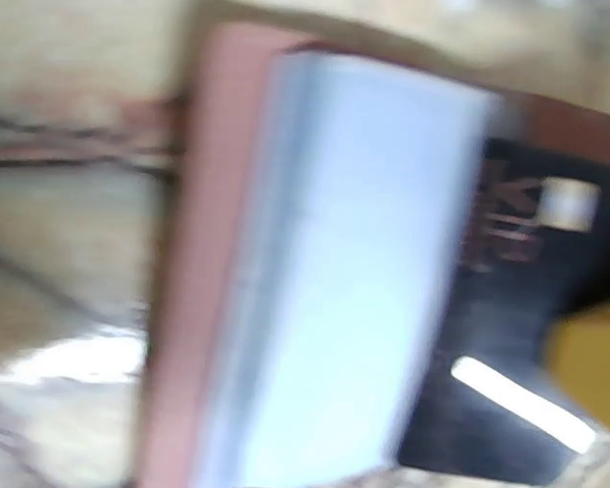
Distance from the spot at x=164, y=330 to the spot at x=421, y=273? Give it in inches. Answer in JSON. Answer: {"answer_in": 2.3}
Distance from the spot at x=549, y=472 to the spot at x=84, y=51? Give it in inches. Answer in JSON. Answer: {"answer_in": 6.0}
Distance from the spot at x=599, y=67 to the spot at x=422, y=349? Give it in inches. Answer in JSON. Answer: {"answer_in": 5.2}
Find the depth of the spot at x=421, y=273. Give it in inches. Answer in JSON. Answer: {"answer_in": 5.7}
